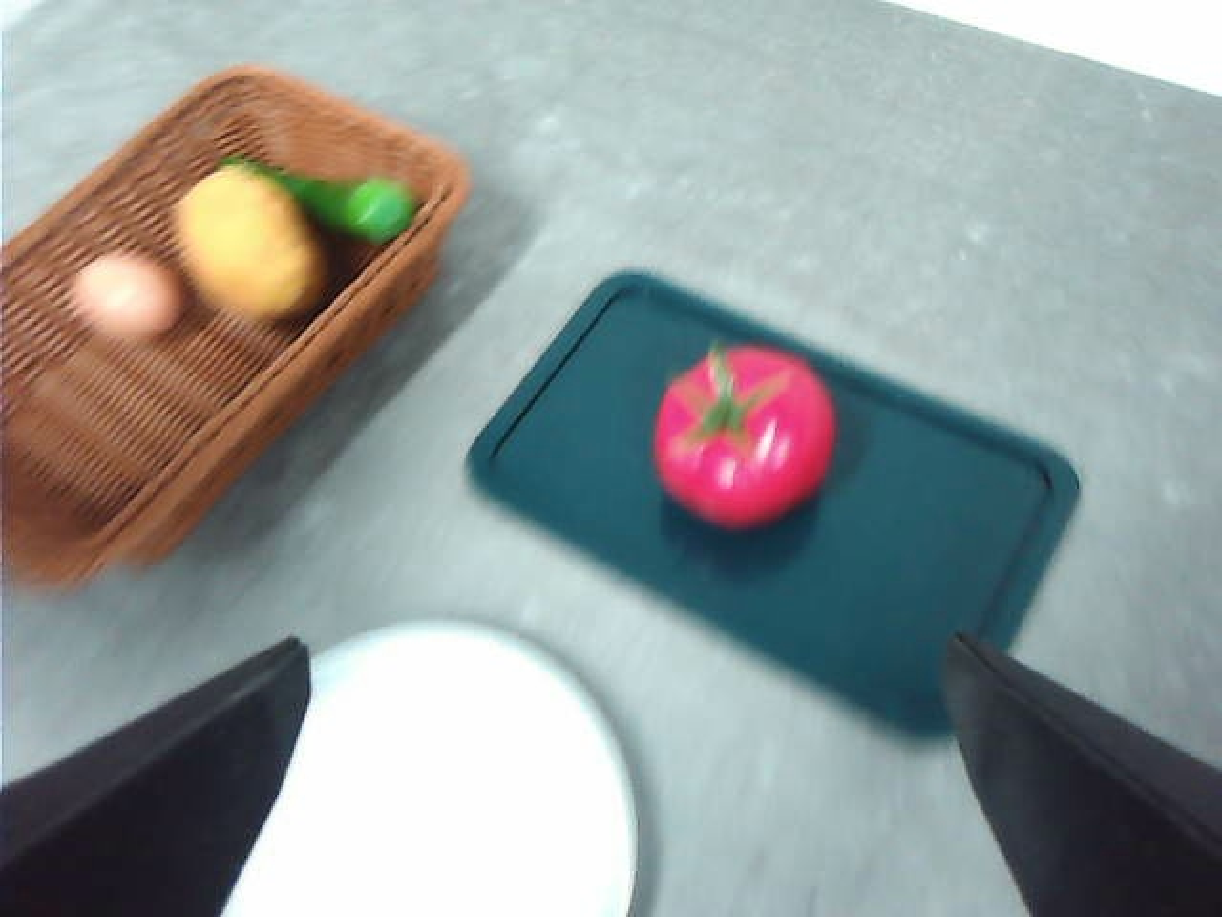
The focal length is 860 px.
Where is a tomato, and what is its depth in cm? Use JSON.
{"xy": [743, 438], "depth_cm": 35.9}
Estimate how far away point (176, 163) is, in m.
0.490
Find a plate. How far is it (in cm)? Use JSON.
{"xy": [459, 782], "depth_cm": 36.7}
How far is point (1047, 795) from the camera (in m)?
0.097
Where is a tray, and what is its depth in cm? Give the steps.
Position in the image: (915, 554)
Edges: (549, 348), (1022, 617)
Span in pixels = √((1022 − 549)² + (617 − 348)²) = 544 px
True span ≈ 26.3 cm
Depth = focal length × true span ÷ span in pixels = 860 × 26.3 ÷ 544 = 41.6 cm
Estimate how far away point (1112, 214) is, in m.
0.481
